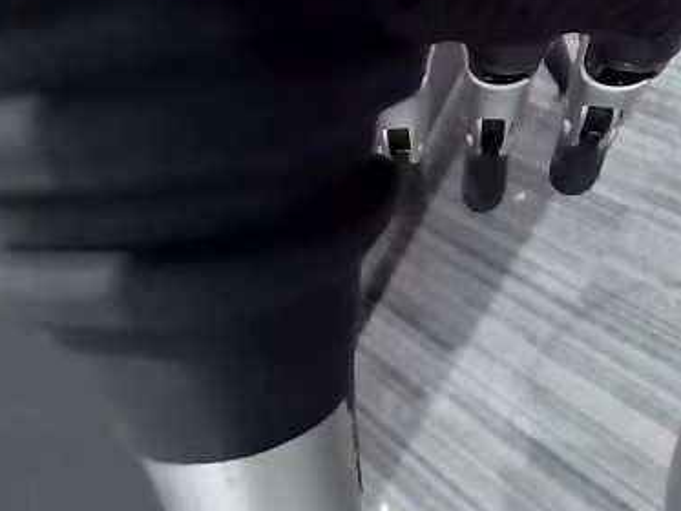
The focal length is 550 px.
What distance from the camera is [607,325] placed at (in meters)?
0.593

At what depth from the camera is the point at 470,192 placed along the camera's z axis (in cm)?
18.6

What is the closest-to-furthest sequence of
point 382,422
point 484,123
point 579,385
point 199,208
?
point 199,208 → point 484,123 → point 579,385 → point 382,422

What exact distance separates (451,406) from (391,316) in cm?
15.7

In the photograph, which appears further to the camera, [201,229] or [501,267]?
[501,267]

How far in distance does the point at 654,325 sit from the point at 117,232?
632 mm

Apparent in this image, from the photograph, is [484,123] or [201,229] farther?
[484,123]

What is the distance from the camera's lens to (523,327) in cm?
65.3

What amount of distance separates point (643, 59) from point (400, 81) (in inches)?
2.58

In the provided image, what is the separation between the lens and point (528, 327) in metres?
0.650

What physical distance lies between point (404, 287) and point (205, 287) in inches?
28.77

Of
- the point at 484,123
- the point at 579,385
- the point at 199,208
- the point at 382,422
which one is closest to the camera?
the point at 199,208

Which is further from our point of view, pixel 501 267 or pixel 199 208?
pixel 501 267

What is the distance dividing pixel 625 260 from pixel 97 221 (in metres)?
0.648

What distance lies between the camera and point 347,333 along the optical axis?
0.067 metres

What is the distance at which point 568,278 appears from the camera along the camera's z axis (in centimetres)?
63.3

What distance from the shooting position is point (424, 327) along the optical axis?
0.740 m

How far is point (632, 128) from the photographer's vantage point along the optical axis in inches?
24.85

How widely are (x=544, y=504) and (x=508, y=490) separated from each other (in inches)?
1.80

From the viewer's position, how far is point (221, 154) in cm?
4.6

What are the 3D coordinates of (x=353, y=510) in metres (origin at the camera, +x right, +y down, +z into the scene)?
(0.002, 0.037, 0.076)

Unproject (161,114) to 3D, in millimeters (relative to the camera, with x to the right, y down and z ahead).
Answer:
(-13, -10, 44)

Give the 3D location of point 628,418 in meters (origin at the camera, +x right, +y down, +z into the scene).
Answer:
(0.315, 0.178, 0.557)
